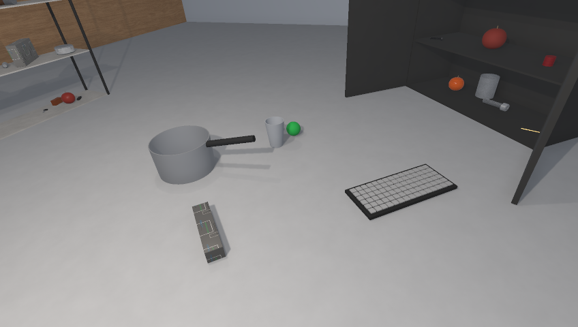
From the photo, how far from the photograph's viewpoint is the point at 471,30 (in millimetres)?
1456

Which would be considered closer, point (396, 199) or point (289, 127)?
point (396, 199)

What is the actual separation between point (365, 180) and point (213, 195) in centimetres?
47.9

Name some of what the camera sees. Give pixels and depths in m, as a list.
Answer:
- pot (189, 161): 0.969 m
- box (208, 232): 0.770 m
- keyboard (399, 191): 0.887 m
- cup (275, 131): 1.110 m

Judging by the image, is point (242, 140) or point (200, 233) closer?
point (200, 233)

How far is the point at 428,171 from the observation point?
0.958 metres

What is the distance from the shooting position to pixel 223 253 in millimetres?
742

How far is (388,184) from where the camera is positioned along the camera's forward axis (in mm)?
915

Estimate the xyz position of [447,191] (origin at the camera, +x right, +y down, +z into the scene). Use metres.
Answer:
(0.461, 0.082, 0.891)

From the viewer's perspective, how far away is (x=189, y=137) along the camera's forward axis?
3.698 feet

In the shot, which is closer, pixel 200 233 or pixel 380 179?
pixel 200 233

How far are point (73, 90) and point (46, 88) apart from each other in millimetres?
225

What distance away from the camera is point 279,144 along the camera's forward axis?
3.782 feet

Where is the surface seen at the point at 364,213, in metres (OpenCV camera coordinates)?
(0.207, 0.136, 0.834)

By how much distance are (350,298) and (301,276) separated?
0.116m

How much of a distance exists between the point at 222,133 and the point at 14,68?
1027mm

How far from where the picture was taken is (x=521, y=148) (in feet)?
3.463

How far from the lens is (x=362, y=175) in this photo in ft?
3.238
